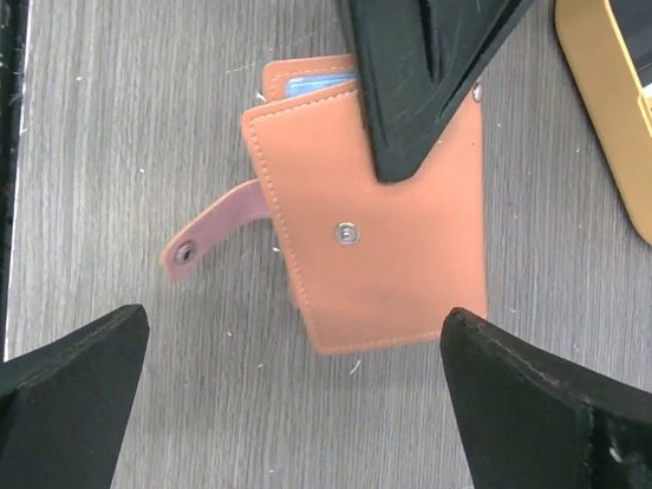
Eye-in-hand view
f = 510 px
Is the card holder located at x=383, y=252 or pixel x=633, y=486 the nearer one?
pixel x=633, y=486
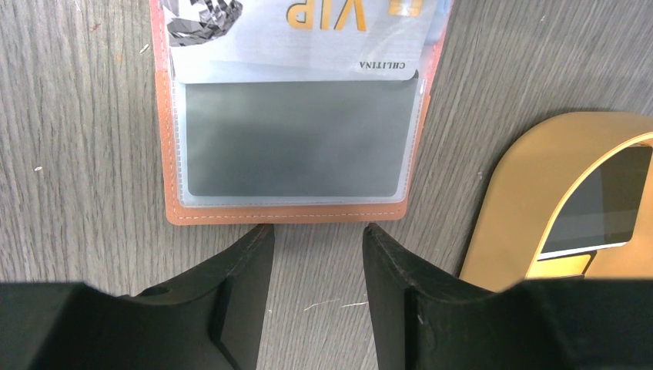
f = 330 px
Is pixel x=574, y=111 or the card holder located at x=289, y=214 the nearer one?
card holder located at x=289, y=214
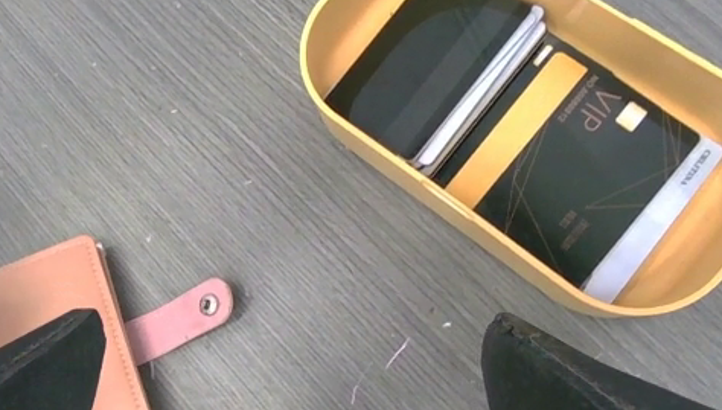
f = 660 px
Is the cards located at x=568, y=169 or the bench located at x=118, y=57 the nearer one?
cards
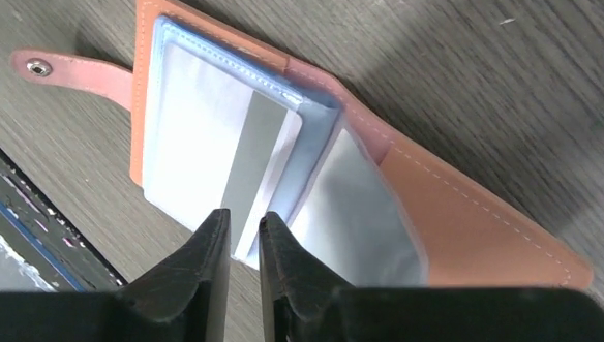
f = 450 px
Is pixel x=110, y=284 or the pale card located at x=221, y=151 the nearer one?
pale card located at x=221, y=151
